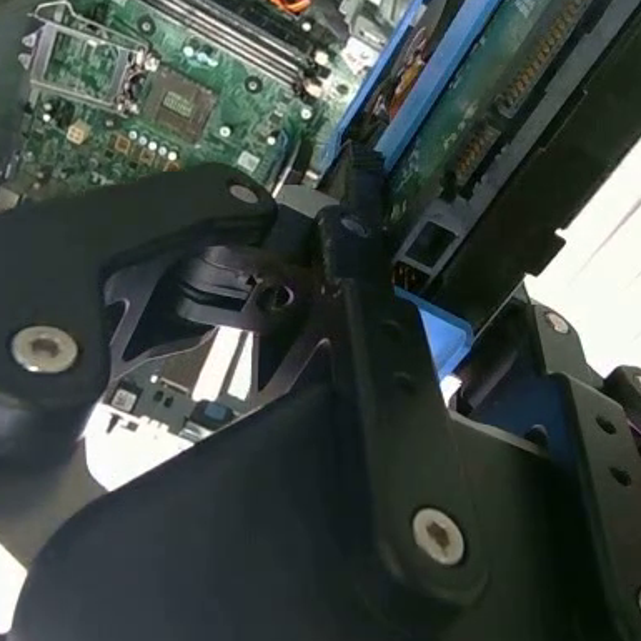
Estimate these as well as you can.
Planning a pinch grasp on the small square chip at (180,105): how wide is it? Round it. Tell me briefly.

Looks like 4 cm.

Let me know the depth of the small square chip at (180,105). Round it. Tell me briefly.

Its depth is about 44 cm.

